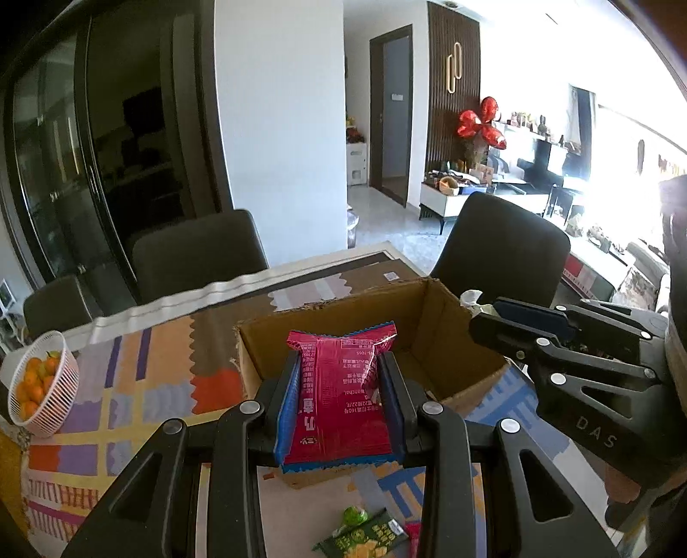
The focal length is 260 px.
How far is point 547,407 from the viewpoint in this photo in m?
0.068

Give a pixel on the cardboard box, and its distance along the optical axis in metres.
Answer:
(434,317), 0.317 metres

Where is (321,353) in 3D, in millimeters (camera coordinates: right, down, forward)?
(-8, 26, 110)

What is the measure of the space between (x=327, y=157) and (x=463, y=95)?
180.9 centimetres

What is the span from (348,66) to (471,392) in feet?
13.760

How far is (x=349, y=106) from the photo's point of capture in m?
3.148

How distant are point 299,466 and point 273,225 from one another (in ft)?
4.325

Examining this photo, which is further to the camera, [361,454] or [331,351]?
[331,351]

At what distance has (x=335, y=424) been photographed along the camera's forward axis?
0.092 meters

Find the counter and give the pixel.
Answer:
(129, 386)

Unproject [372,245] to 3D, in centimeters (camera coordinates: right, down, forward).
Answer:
(8.3, -11.8, 66.5)

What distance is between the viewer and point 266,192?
1.183m

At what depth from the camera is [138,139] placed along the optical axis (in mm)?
1124

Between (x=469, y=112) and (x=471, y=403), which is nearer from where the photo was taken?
(x=471, y=403)

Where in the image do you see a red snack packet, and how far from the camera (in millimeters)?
(339,386), 99 millimeters

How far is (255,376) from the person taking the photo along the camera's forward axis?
0.266m

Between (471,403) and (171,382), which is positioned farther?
(171,382)

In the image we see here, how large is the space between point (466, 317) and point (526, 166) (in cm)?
383.8

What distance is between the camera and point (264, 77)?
2.734ft

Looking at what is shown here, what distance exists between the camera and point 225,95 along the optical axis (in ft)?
2.694
